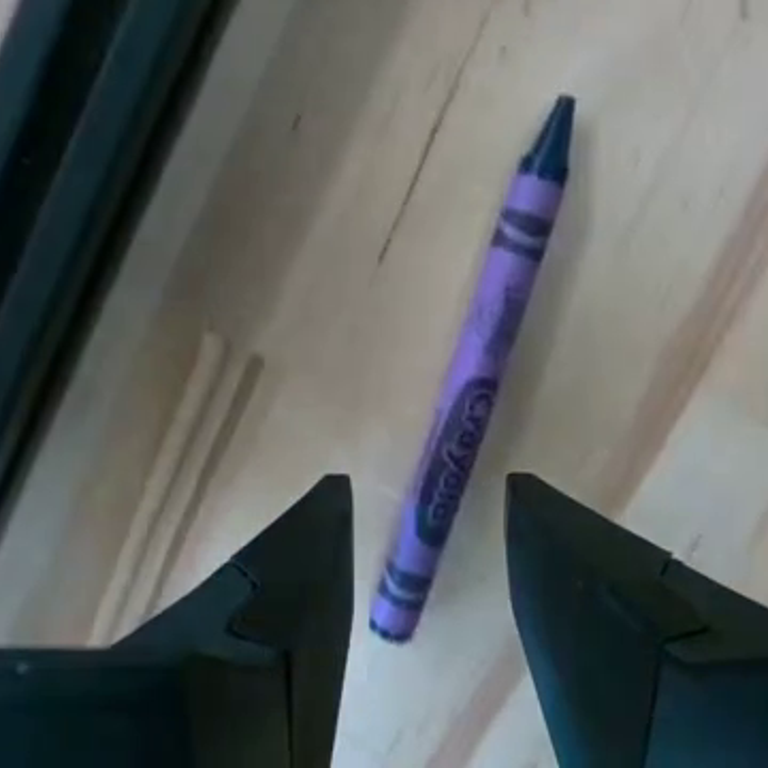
Tell me the actual length of the purple crayon. No need to be exact. Answer in a sentence.

In real life, the purple crayon is about 9 cm long.

distance from camera to the purple crayon? No need to be exact. Answer in a sentence.

The camera is separated from the purple crayon by 11 cm.

